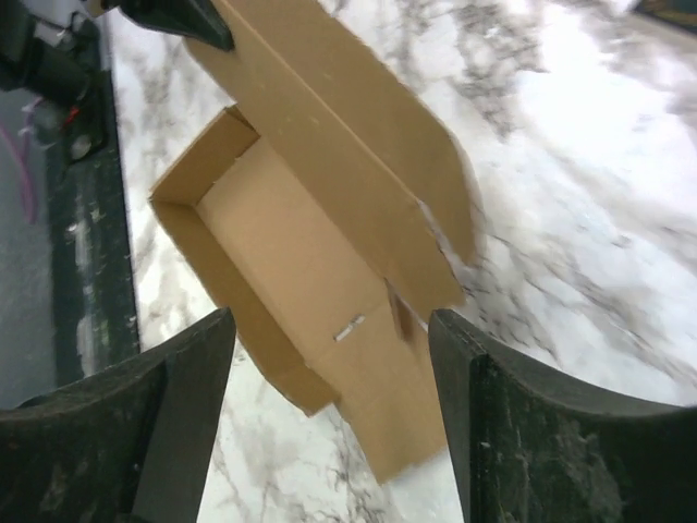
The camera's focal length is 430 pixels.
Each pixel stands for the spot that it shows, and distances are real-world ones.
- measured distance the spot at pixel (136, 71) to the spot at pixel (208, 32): 326 millimeters
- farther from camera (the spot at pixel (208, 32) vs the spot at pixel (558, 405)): the spot at pixel (208, 32)
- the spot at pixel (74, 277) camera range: 482 millimeters
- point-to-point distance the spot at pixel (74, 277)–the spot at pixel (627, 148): 542 millimeters
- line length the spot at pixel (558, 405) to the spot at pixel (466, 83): 312 millimeters
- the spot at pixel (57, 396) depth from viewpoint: 76 millimeters
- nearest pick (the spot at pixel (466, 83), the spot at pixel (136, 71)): the spot at pixel (466, 83)
